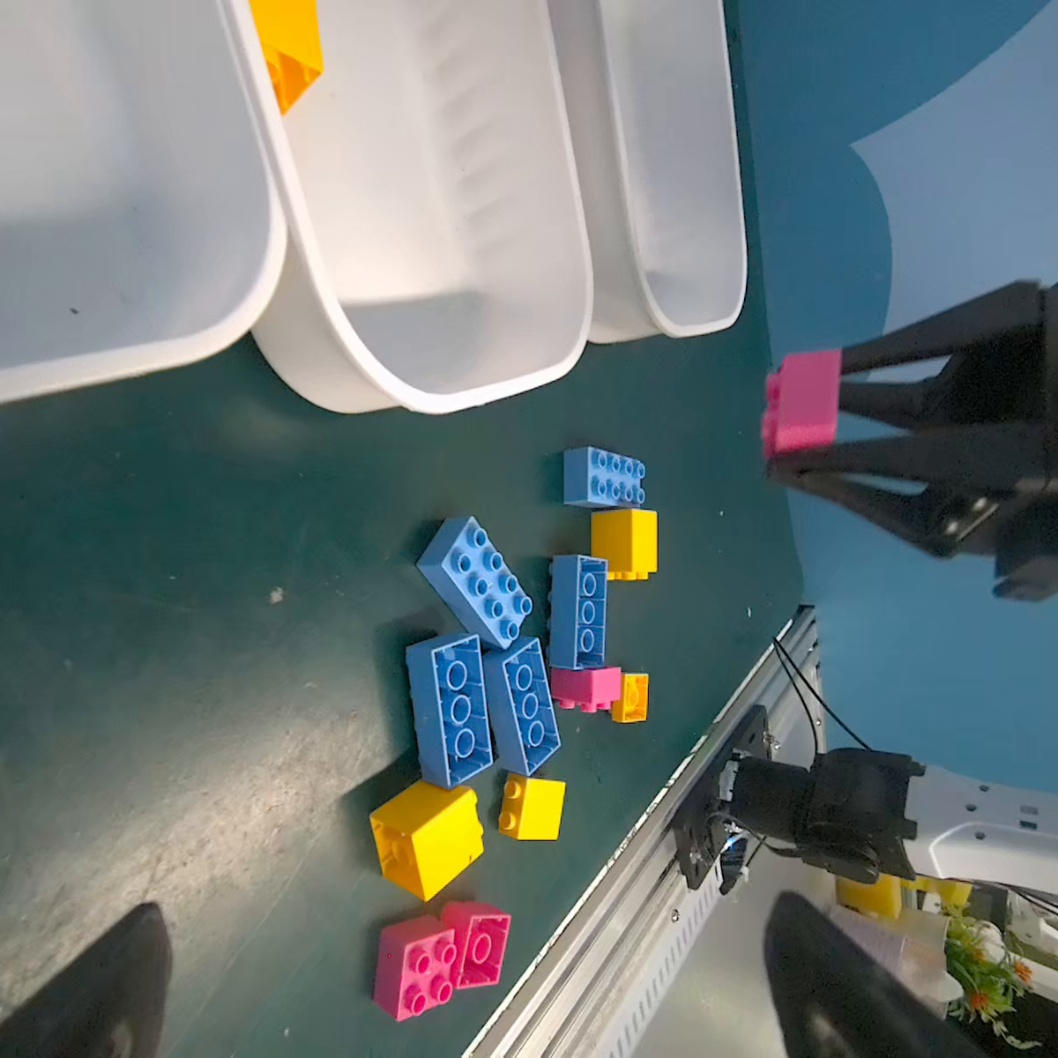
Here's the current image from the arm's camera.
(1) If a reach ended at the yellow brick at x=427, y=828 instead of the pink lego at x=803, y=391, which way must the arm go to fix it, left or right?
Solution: right
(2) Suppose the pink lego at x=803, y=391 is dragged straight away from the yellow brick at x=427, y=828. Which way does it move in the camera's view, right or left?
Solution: right
